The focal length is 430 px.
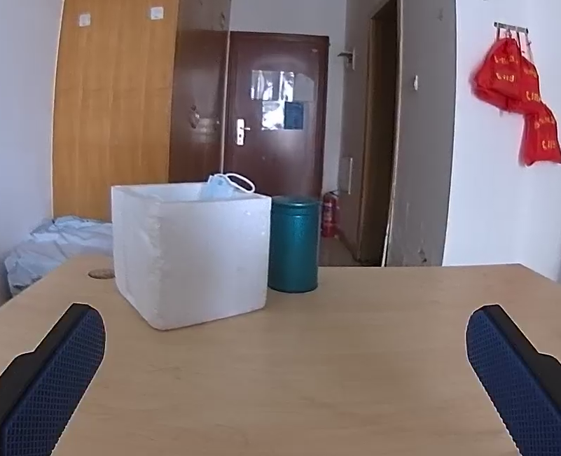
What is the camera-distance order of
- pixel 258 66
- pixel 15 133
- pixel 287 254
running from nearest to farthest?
pixel 287 254
pixel 15 133
pixel 258 66

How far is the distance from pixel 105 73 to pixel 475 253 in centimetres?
192.5

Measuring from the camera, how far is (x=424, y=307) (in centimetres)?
62.5

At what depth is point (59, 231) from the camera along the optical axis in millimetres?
1749

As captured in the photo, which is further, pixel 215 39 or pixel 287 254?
pixel 215 39

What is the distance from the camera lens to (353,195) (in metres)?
3.680

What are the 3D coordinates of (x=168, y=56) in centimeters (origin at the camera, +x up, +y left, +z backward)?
(75.3, 50.3, -176.2)

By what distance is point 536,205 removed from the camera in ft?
6.155

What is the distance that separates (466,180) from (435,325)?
4.804 feet

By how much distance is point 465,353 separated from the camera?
1.554ft

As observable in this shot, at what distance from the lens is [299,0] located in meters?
4.052

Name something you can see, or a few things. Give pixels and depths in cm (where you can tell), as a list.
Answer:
- teal canister (293, 244): 67.2 cm
- wooden table (281, 387): 41.3 cm
- white foam box (190, 254): 51.7 cm
- light blue face mask (226, 185)

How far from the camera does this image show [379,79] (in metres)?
3.093

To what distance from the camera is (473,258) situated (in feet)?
6.291

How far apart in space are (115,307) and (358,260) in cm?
305.6

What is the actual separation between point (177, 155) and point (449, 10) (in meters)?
1.500

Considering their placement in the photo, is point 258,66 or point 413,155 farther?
point 258,66

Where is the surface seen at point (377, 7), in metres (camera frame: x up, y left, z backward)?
(1.673, -0.746, -2.930)
